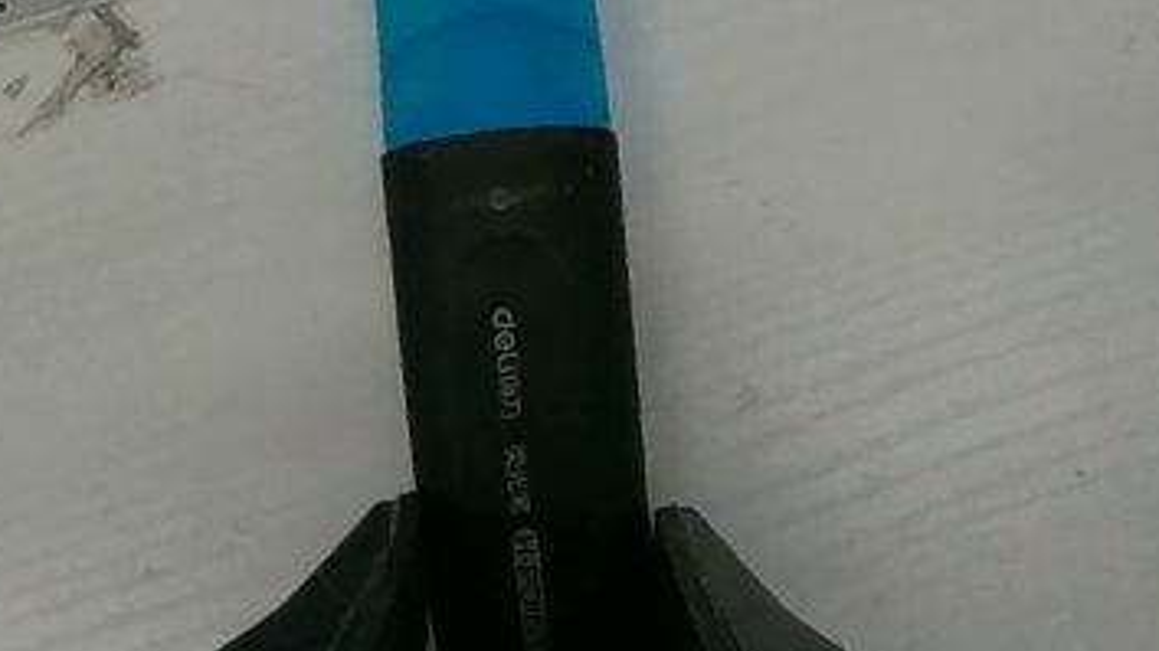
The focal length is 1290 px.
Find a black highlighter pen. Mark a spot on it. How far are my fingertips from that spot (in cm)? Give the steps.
Where the fingertips would meet: pixel (541, 486), depth ≈ 14.9 cm
Black highlighter pen: pixel (502, 178), depth ≈ 13.7 cm
Forward = object depth − fingertip depth = 13.7 − 14.9 = -1.2 cm
Right of the fingertips ≈ -0.4 cm
Down from the fingertips ≈ -3.4 cm
Distance = √(forward² + right² + down²) = √((-1.2)² + (-0.4)² + (-3.4)²) = 3.6 cm
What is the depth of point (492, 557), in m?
0.138
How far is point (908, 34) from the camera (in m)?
0.160
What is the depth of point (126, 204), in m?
0.163
